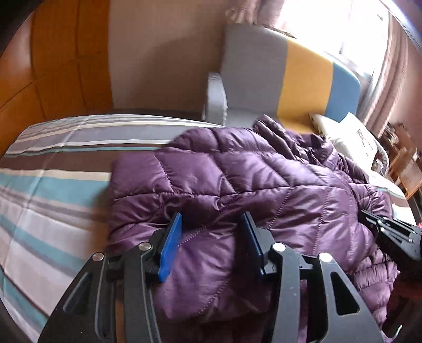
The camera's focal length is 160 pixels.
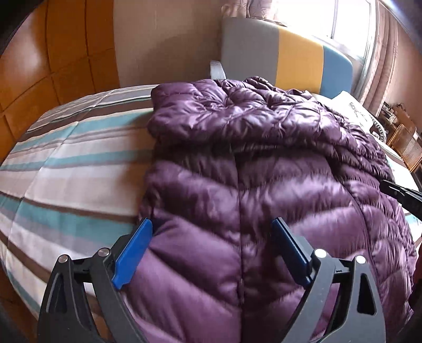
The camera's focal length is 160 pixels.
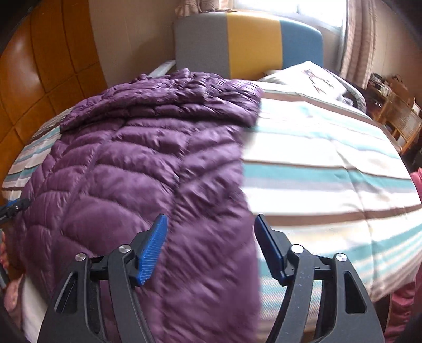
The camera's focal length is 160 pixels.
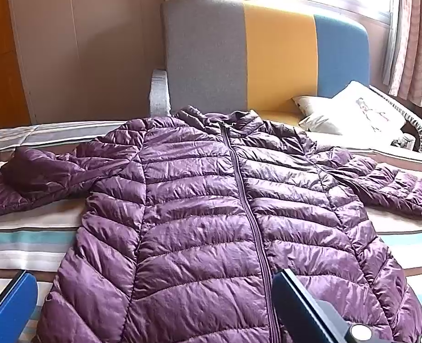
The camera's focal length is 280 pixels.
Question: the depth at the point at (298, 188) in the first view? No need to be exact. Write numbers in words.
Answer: one hundred thirty-five millimetres

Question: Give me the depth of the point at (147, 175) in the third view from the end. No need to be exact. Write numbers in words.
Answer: one hundred forty-one millimetres

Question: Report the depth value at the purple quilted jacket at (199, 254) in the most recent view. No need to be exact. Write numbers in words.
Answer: three hundred six millimetres

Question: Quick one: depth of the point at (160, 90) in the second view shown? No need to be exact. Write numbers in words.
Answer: two hundred six millimetres

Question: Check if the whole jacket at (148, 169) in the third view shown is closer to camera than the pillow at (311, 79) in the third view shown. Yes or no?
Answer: yes

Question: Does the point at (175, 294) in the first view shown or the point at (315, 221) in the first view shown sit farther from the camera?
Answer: the point at (315, 221) in the first view shown

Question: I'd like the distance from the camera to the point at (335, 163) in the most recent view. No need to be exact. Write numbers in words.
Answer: five hundred forty-eight millimetres

